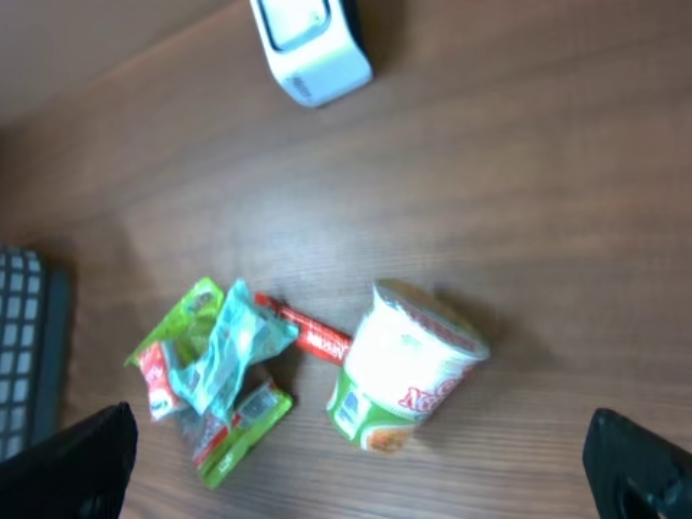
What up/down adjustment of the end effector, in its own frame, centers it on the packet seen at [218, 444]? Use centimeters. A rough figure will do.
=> down 29 cm
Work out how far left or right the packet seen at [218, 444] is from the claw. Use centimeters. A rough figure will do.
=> left 14 cm
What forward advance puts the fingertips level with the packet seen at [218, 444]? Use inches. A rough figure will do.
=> ~11 in
